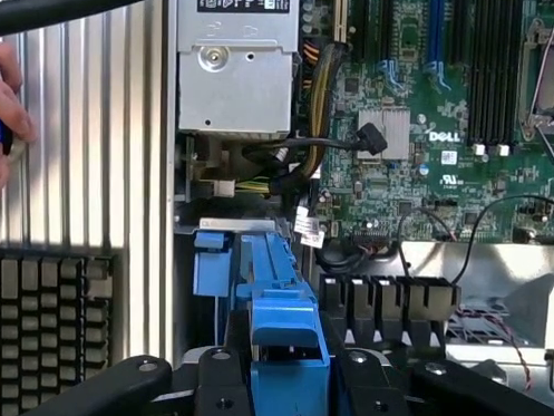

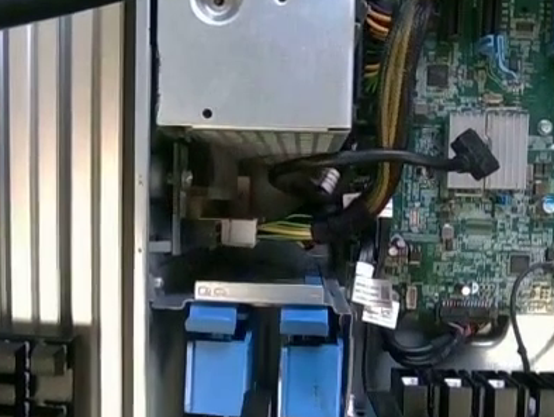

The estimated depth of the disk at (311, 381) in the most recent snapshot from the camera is 187 mm.
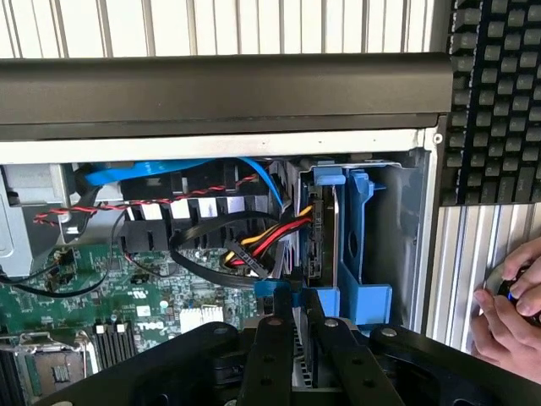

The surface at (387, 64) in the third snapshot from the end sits 375 mm from the camera.
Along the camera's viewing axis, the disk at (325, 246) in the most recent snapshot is 201 mm out.
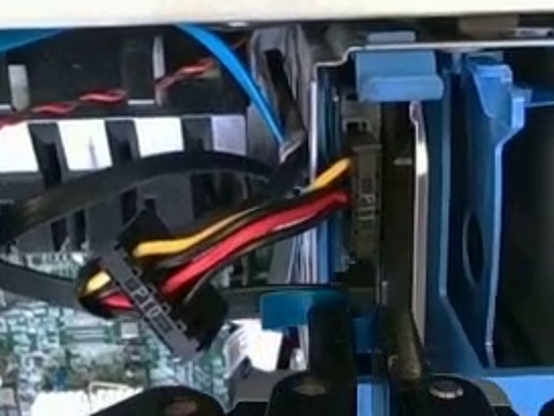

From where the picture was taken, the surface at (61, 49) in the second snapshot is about 356 mm away.
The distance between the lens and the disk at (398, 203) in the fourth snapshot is 172 mm.
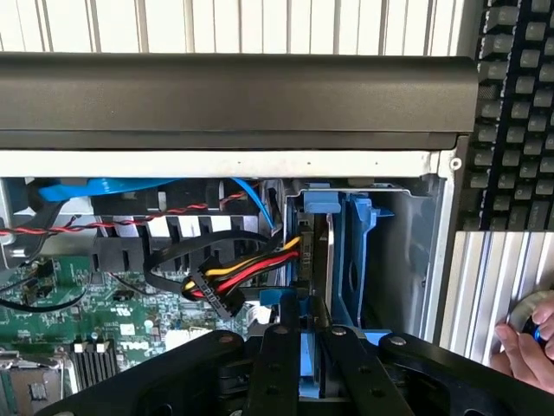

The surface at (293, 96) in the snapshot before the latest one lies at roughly 219 mm from the camera.
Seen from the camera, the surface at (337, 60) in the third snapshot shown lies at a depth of 163 mm.
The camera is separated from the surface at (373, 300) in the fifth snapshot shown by 240 mm.
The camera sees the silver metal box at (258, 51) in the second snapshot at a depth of 178 mm.
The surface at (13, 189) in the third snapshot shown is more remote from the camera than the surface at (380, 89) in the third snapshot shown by 67 mm.
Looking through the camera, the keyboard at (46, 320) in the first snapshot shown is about 389 mm away.
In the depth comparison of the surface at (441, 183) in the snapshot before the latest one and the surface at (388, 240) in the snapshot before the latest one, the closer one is the surface at (388, 240) in the snapshot before the latest one.
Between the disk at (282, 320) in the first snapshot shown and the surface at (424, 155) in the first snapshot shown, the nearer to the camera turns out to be the disk at (282, 320) in the first snapshot shown.
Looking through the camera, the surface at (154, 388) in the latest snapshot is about 79 mm away.
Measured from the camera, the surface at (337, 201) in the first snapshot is 399 mm away.
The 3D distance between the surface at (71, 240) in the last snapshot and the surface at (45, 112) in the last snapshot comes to 221 mm.
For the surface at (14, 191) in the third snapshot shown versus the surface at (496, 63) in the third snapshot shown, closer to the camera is the surface at (14, 191) in the third snapshot shown.
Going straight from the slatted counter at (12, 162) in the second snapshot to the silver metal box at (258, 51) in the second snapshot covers 245 mm.
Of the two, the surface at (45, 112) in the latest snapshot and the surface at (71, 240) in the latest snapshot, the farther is the surface at (71, 240) in the latest snapshot.
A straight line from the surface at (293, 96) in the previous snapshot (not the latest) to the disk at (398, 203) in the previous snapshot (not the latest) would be 59 mm long.
